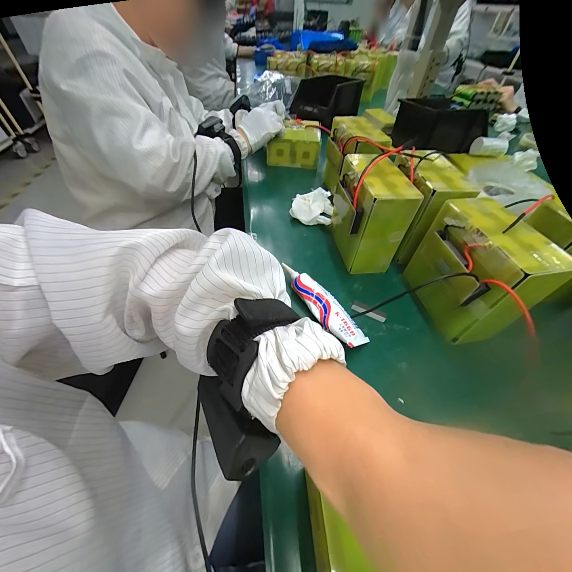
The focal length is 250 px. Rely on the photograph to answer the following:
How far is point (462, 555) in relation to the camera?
0.066 m

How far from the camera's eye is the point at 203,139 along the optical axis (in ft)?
1.797

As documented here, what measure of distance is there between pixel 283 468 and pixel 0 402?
23.4cm

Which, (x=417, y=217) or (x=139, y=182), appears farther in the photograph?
(x=139, y=182)

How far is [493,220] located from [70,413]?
48.4 centimetres

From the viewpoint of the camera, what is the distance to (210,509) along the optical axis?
1.136 feet

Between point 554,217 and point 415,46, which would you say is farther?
point 415,46

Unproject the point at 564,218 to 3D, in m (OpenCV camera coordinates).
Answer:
(0.368, -0.089, 0.334)

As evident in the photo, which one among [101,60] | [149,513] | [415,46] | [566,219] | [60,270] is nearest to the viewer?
[60,270]

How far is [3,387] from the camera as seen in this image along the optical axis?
154 millimetres

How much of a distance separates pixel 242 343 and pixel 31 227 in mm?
162

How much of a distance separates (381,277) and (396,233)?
9.0 centimetres

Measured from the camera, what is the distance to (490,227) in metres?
0.301

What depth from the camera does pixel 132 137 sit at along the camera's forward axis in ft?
1.465

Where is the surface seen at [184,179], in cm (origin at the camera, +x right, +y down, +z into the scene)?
(-20.4, -21.5, 50.8)

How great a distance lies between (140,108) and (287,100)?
78.1 centimetres

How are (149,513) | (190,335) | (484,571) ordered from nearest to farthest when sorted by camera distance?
1. (484,571)
2. (190,335)
3. (149,513)

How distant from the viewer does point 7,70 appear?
1.712 metres

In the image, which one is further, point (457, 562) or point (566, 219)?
point (566, 219)

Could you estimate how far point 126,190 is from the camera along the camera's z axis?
20.79 inches

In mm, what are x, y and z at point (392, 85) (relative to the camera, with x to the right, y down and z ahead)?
(419, -795, 999)

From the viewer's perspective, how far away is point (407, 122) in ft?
2.560
